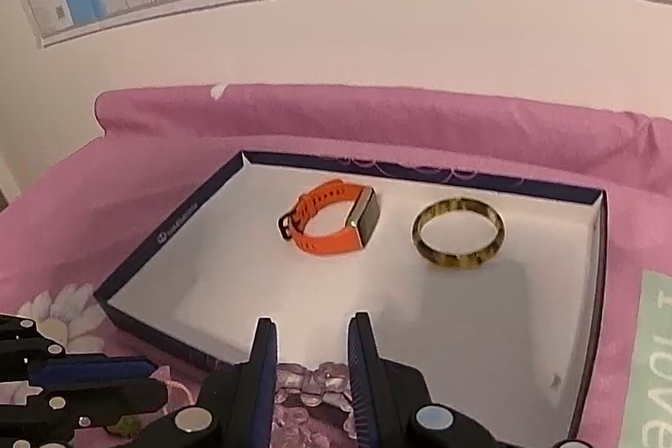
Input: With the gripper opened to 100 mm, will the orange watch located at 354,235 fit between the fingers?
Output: Yes
